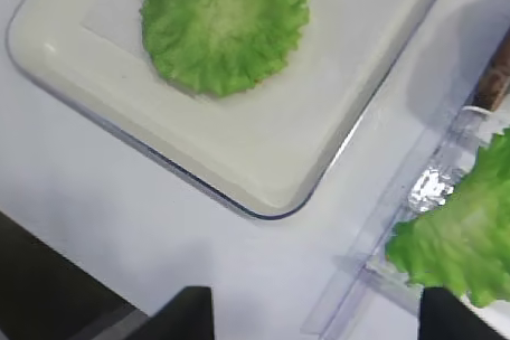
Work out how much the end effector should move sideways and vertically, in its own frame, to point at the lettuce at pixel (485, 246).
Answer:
Right 88 millimeters and down 59 millimeters
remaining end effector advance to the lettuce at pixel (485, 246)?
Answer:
153 millimeters
